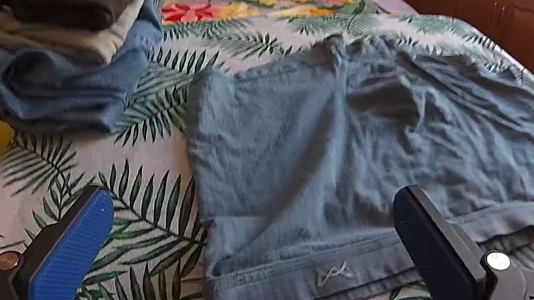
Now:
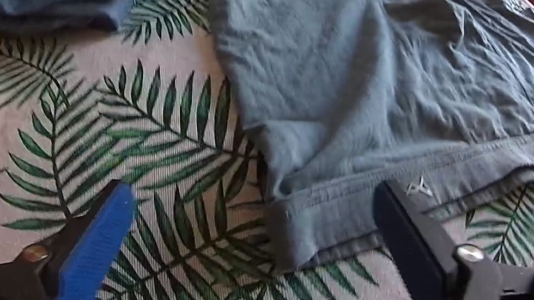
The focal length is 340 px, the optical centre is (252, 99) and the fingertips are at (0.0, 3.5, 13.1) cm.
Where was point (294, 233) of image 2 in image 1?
out of view
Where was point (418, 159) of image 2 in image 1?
[345, 247]
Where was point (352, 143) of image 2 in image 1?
[277, 236]
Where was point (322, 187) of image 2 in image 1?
[247, 271]
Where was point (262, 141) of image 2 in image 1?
[208, 233]
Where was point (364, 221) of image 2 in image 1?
[285, 297]
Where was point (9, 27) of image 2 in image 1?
[22, 126]
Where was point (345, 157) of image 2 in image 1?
[271, 248]
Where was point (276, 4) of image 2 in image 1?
[245, 103]
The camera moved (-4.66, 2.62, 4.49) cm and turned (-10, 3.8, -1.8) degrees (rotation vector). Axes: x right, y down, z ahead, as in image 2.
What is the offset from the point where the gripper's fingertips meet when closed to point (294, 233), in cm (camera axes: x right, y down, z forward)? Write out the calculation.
Same point in image 1: out of view, so can't triangulate
Depth by eye ≈ 12.4 cm
Right of the camera ≈ 1.7 cm
Down from the camera ≈ 5.2 cm
From the fingertips = (right, down, depth) − fingertips = (1.7, 5.2, 12.4) − (0.0, 3.5, 13.1) = (1.7, 1.7, -0.7) cm
Between the fingers? maybe
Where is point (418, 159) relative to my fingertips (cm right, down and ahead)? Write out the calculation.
Same point in image 1: (345, 247)
Lens distortion: too large to triangulate
Depth by eye ≈ 16.2 cm
Right of the camera ≈ 8.8 cm
Down from the camera ≈ 3.2 cm
From the fingertips = (right, down, depth) − fingertips = (8.8, 3.2, 16.2) − (0.0, 3.5, 13.1) = (8.8, -0.3, 3.1) cm
Between the fingers? no
